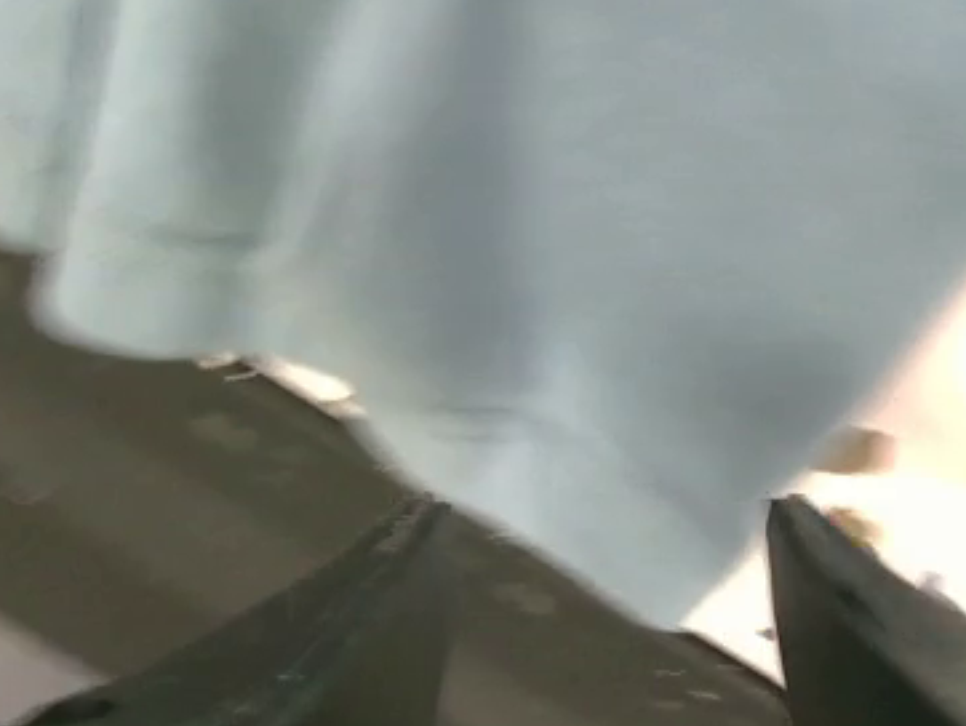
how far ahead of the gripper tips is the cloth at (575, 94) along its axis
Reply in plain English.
52 mm from the fingertips.
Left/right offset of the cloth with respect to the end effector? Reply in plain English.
Estimate: 5 mm to the left.
